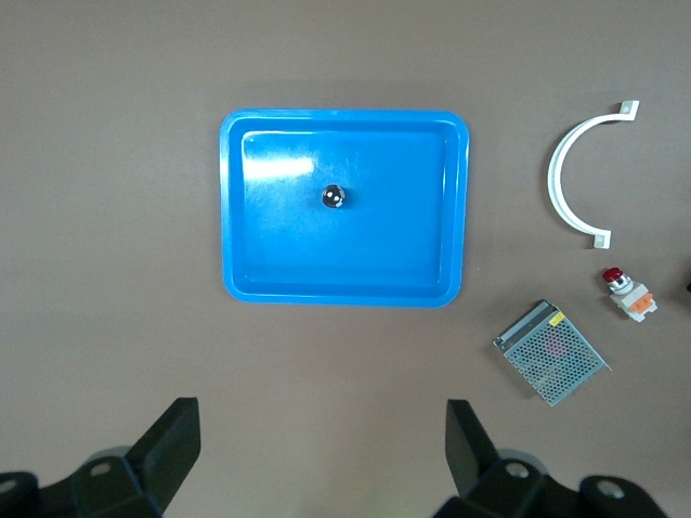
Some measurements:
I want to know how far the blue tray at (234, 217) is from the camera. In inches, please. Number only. 23.2
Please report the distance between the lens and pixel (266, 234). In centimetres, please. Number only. 60.7
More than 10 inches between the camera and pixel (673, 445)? yes
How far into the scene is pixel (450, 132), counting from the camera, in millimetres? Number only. 562
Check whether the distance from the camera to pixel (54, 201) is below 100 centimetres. yes
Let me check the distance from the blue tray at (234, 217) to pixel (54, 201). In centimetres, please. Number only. 27.2
